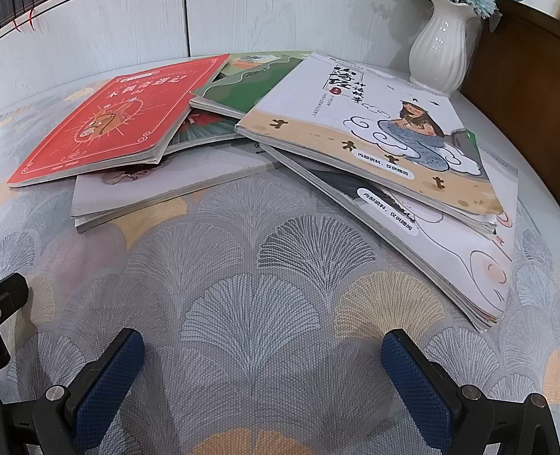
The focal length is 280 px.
### 0.07 m — is the spot at 281,364 closer than that to the camera?
Nope

### What's the camera's distance to the spot at 122,356? Report lengths in m.
0.080 m

### i need the depth for the spot at 440,378
Report lengths in m.
0.069 m

### Looking at this photo, what's the depth of the spot at 217,397? Report lengths in m.
0.091 m

### what depth is the spot at 44,235 at
Report lengths in m.
0.134 m

### Check which of the spot at 166,377 and the spot at 348,114 is farther from the camera.
The spot at 348,114

